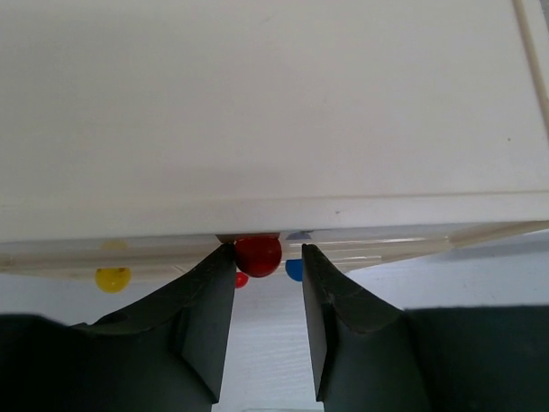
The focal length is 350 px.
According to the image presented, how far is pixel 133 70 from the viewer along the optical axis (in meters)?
0.11

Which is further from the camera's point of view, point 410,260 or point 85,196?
point 410,260

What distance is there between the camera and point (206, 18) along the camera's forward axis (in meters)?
0.12

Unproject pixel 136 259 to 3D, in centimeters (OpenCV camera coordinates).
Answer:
(-7.0, 2.7, 18.0)

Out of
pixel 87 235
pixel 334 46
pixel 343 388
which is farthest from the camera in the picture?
pixel 334 46

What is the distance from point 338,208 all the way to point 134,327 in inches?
2.57

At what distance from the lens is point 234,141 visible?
0.11 metres

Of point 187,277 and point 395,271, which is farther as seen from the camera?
point 395,271

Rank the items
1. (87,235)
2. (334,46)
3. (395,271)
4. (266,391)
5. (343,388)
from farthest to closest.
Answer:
(395,271)
(266,391)
(334,46)
(87,235)
(343,388)

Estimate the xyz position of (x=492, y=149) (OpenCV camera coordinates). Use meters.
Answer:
(0.075, -0.019, 0.119)

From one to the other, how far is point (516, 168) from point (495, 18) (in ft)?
0.20

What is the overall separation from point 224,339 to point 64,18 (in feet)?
0.38

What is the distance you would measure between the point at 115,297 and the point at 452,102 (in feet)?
0.99

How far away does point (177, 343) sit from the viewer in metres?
0.07

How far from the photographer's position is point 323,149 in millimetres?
111

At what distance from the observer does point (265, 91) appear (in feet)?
0.37

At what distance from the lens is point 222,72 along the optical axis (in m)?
0.11

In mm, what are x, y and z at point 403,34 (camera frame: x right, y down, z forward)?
(46, -62, 126)

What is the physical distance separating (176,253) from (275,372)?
0.20 metres

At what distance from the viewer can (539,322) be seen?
3.2cm

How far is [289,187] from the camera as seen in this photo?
0.11 metres

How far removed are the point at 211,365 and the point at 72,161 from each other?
7.0 cm
